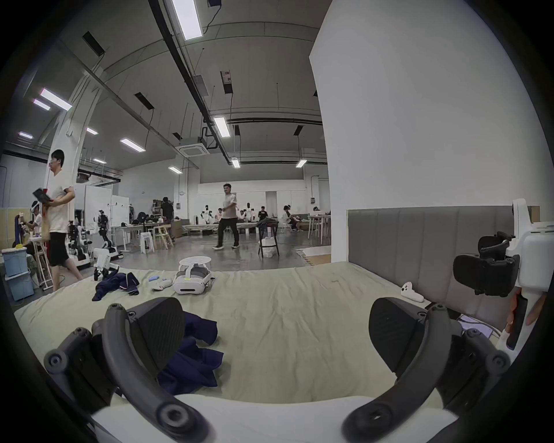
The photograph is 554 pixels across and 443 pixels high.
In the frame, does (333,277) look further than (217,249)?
No

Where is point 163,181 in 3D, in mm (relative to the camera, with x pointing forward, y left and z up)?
(6907, 5792, 2080)

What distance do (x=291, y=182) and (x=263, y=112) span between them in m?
3.51

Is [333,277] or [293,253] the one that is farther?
[293,253]

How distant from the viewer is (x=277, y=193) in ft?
24.52

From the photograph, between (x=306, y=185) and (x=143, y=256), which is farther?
(x=306, y=185)

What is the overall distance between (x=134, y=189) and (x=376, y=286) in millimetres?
10055

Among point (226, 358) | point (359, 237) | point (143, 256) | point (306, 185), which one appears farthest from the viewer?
point (306, 185)

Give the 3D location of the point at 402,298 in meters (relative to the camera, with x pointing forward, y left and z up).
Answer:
(0.511, -0.530, -0.323)

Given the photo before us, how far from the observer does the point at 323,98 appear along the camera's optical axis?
4.800 feet

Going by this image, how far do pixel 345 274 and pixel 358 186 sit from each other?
2.060 feet

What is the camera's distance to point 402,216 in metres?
0.63

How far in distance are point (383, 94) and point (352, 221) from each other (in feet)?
2.85

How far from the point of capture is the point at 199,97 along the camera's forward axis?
2.91 m

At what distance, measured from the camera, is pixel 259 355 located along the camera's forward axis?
339 mm

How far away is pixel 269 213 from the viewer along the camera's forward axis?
7.44 meters

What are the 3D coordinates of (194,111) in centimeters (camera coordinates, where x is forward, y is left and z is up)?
(494.4, 324.4, 431.8)

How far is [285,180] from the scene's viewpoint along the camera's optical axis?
766.3 centimetres

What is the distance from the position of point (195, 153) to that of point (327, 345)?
21.345ft

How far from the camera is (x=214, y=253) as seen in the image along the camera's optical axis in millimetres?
3838

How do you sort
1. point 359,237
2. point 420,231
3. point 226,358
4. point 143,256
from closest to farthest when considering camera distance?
1. point 226,358
2. point 420,231
3. point 359,237
4. point 143,256

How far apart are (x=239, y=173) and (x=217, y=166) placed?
1194 mm

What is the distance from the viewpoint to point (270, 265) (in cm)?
280.4
